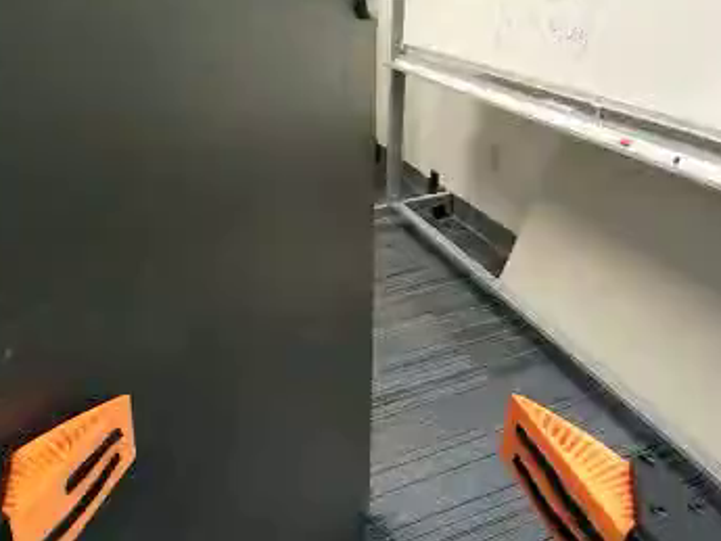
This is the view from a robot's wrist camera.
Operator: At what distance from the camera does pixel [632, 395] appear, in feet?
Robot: 4.2
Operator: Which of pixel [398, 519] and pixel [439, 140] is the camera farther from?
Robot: pixel [439, 140]
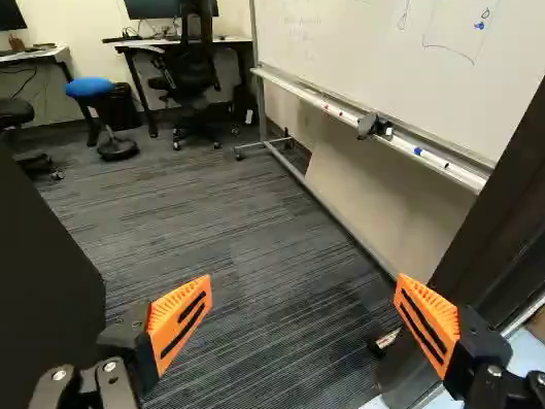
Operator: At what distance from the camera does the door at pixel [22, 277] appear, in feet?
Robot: 2.2
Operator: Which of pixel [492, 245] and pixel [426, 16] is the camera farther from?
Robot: pixel [426, 16]
